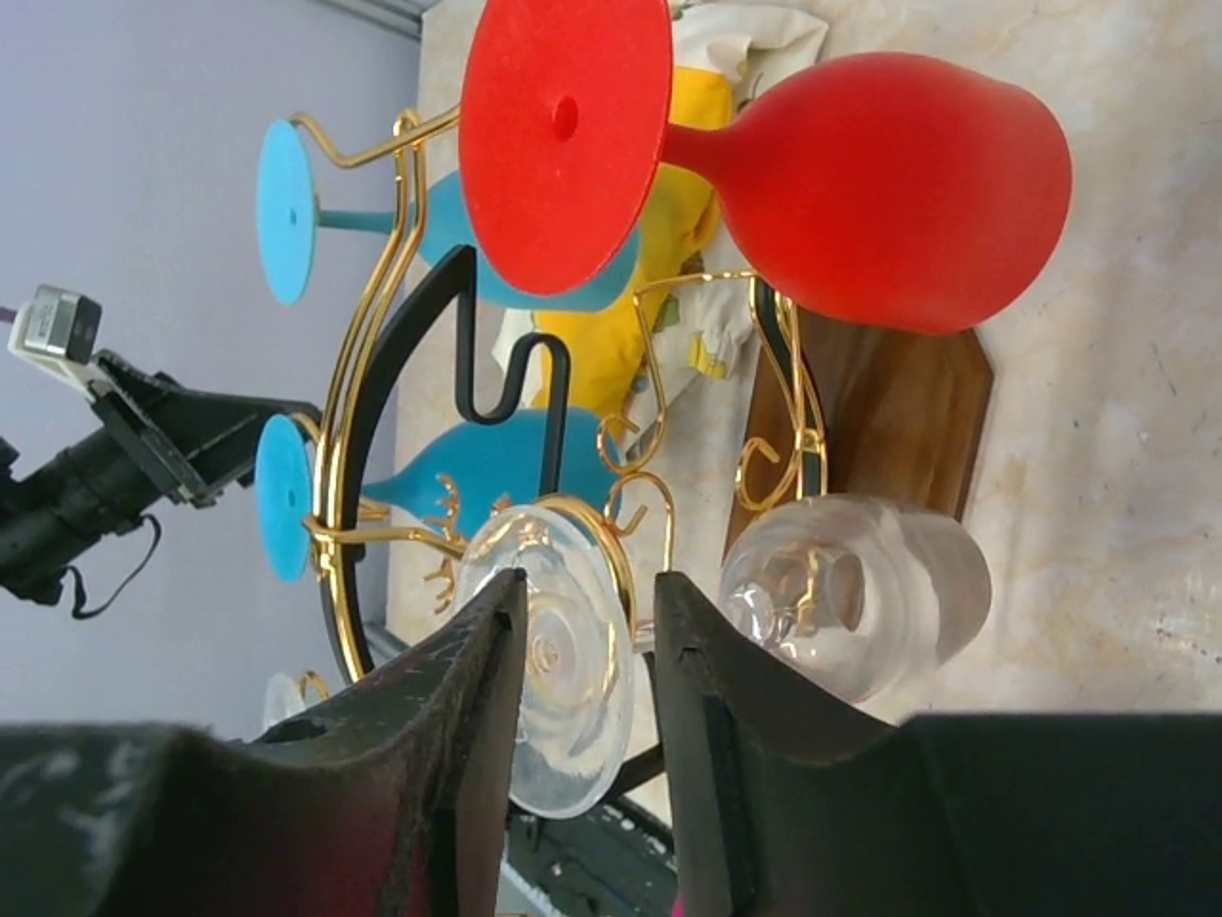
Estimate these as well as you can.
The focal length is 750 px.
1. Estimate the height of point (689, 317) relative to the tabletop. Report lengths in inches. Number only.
1.1
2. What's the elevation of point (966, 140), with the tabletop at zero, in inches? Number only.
6.6
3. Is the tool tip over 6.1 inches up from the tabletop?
yes
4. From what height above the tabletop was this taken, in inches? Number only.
14.8
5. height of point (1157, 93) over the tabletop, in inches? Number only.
0.0
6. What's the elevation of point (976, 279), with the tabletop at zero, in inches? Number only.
5.6
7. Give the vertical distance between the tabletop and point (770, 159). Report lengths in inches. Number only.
8.6
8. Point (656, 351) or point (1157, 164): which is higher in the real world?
point (656, 351)
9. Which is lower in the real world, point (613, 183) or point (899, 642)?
point (899, 642)
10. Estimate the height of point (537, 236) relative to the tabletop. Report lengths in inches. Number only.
11.1
